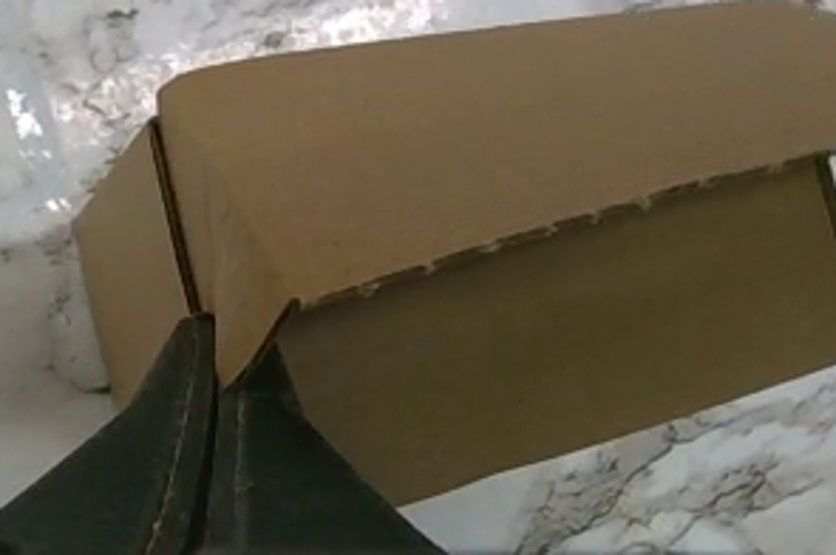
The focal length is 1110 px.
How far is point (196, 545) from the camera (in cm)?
7.9
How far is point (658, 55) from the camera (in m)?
0.171
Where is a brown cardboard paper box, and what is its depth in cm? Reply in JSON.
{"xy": [545, 216], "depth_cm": 12.4}
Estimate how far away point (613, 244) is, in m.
0.175
